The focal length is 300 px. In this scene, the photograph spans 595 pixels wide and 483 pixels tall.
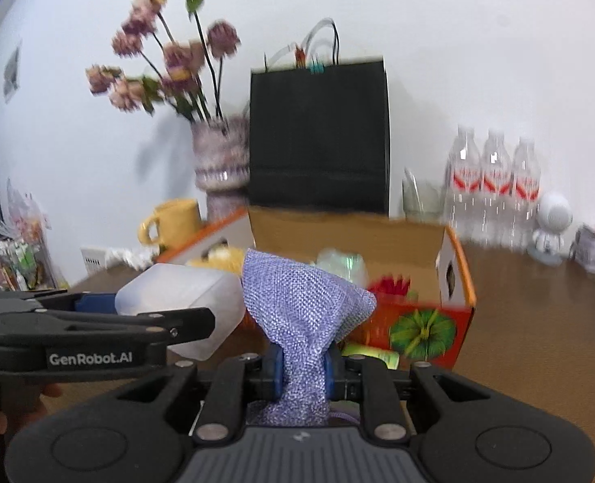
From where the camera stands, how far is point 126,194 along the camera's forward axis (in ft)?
2.875

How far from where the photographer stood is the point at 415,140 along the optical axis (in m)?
0.539

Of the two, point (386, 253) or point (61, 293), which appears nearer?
point (61, 293)

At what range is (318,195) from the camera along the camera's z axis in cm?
53.1

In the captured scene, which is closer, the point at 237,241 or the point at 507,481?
the point at 507,481

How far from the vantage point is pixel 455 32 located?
1.382 ft

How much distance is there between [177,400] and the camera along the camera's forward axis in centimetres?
6.5

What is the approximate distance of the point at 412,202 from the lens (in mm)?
537

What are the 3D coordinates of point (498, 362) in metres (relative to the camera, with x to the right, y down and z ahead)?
(0.200, 0.115, 0.233)

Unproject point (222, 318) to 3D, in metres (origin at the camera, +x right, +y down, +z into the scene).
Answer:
(-0.048, 0.048, 0.182)

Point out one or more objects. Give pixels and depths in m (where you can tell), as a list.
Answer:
- white figurine (550, 227): 0.422 m
- purple woven pouch (302, 304): 0.129 m
- cardboard box (450, 263)

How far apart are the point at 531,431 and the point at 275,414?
8.1cm

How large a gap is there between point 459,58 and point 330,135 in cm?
31.4

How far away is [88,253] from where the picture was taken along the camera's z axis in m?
1.090

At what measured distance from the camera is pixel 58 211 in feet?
3.669

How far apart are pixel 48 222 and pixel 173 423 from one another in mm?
1722

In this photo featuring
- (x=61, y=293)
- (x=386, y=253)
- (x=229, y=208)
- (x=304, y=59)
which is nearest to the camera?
(x=61, y=293)

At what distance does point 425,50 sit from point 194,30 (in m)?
0.548
